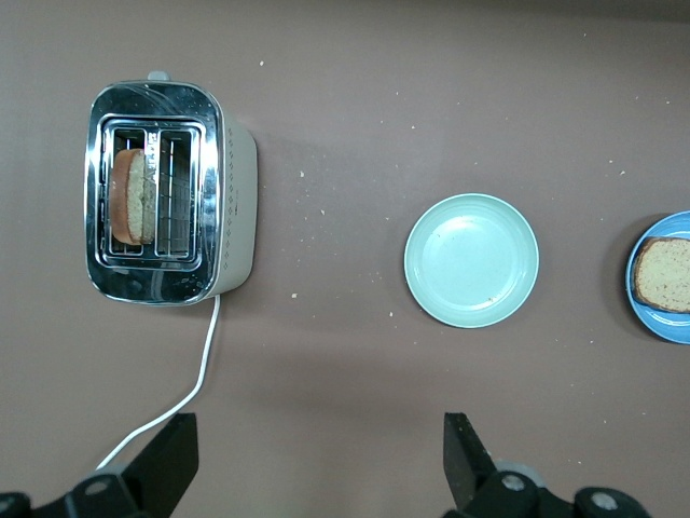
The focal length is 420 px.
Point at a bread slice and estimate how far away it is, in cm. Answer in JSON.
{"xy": [662, 263], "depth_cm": 60.4}
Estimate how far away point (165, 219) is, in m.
0.48
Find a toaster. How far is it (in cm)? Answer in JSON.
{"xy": [199, 155], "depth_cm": 45.5}
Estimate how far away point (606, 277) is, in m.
0.63
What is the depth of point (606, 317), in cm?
63.4
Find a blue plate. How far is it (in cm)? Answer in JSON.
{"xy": [470, 250], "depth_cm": 62.5}
